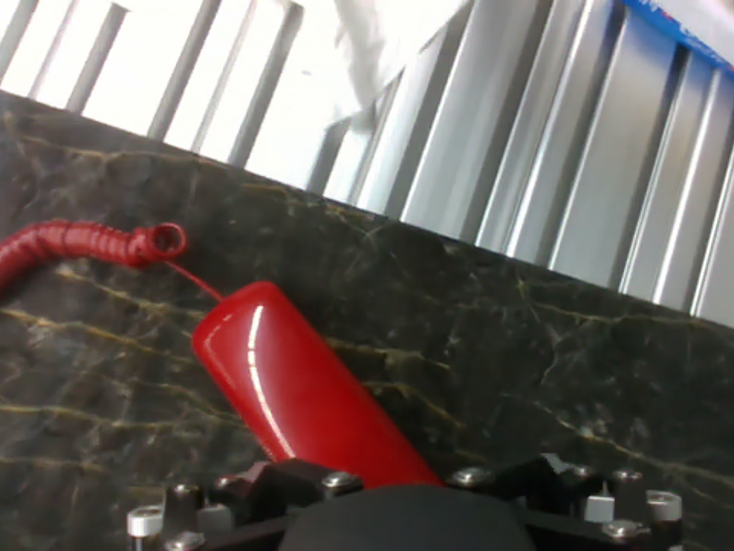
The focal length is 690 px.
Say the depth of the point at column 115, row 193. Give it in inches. roughly 13.1 inches
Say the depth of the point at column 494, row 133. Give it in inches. roughly 13.7 inches
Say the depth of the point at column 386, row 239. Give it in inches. roughly 13.2 inches
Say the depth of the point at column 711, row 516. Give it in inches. roughly 12.8 inches
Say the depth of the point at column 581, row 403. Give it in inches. roughly 13.0 inches
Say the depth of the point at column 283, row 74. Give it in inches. roughly 13.7 inches
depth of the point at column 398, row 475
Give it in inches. roughly 11.2 inches
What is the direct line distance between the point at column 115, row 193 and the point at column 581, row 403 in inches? roughly 9.6 inches
